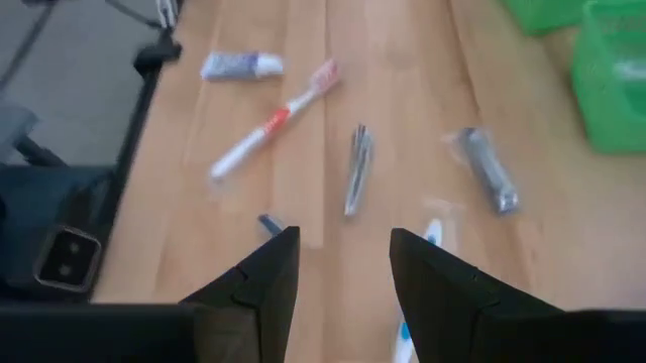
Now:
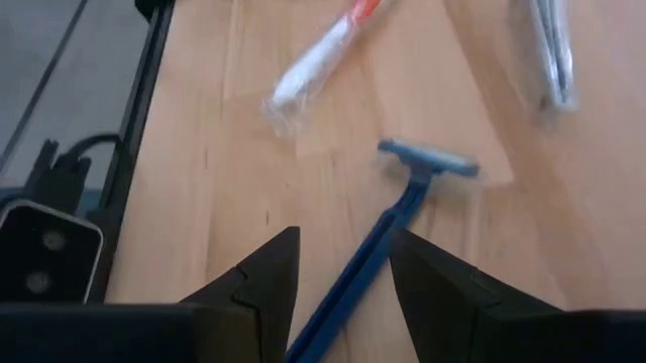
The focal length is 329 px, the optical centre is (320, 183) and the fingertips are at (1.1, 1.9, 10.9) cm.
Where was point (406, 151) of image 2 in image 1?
[272, 225]
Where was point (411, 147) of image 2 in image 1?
[275, 223]
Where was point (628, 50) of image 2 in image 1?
[399, 180]
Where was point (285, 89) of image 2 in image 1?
[218, 169]
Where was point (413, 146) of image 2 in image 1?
[274, 223]
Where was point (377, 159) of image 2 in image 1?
[257, 225]
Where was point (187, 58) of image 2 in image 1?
[164, 124]
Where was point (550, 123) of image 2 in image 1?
[350, 219]
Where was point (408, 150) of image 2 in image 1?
[273, 224]
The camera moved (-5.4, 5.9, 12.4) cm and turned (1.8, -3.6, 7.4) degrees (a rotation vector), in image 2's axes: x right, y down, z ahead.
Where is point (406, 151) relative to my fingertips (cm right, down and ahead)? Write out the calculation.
Same point in image 1: (272, 225)
Lens distortion: small
Corrected for the turn = (272, 225) rotated by (-1.8, 3.6, -7.4) degrees = (299, 240)
Parallax in x = 299 - 406 = -107 px
Pixels from centre = 299 - 320 = -21 px
Depth = (focal length × move right - pixels from centre × move ahead) / parallax = (329 × (-5.4) - (-21) × 12.4) / (-107) = (-1776.6 - (-260.4)) / (-107) = -1516.2 / (-107) = 14.2 cm
Right of the camera = (x - centre x) × depth / focal length = (406 - 320) × 14.2 / 329 = 3.7 cm
Down from the camera = (y - centre y) × depth / focal length = (151 - 183) × 14.2 / 329 = -1.4 cm
Offset = (right, down, depth) - fingertips = (3.7, -1.4, 14.2) - (1.1, 1.9, 10.9) = (2.6, -3.3, 3.3) cm
Between the fingers? no
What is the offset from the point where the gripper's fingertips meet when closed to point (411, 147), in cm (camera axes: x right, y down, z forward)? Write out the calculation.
Same point in image 1: (275, 223)
Lens distortion: small
Corrected for the turn = (275, 223) rotated by (-1.8, 3.6, -7.4) degrees = (302, 237)
Parallax in x = 302 - 411 = -109 px
Pixels from centre = 302 - 320 = -18 px
Depth = (focal length × move right - pixels from centre × move ahead) / parallax = (329 × (-5.4) - (-18) × 12.4) / (-109) = (-1776.6 - (-223.2)) / (-109) = -1553.4 / (-109) = 14.3 cm
Right of the camera = (x - centre x) × depth / focal length = (411 - 320) × 14.3 / 329 = 4.0 cm
Down from the camera = (y - centre y) × depth / focal length = (147 - 183) × 14.3 / 329 = -1.6 cm
Offset = (right, down, depth) - fingertips = (4.0, -1.6, 14.3) - (1.1, 1.9, 10.9) = (2.9, -3.5, 3.4) cm
Between the fingers? no
